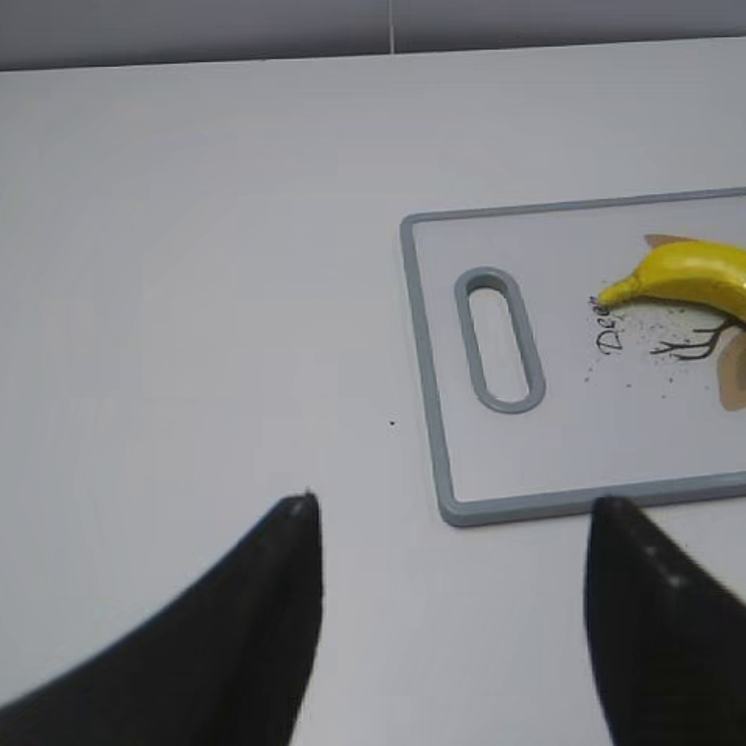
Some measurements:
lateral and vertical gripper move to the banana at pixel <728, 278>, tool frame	Right: 0.157 m, then down: 0.040 m.
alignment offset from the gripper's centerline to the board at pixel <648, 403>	Right: 0.108 m, then down: 0.097 m.
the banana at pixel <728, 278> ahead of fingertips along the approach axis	0.315 m.
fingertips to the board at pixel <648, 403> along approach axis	0.273 m.
